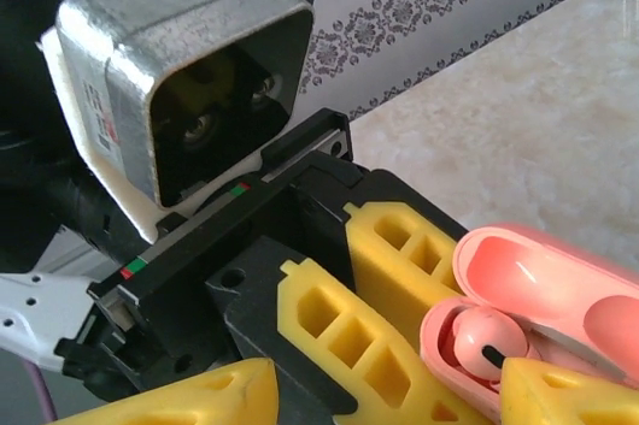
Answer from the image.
Input: If the salmon-pink charging case at column 593, row 318 were pushed a little toward the right edge of the frame, would it get farther from the centre? Return JSON.
Output: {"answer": "yes"}
Input: If the camera were level and pointing due south, would the pink earbud at column 488, row 336 be toward the west or east? Return JSON.
Output: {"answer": "west"}
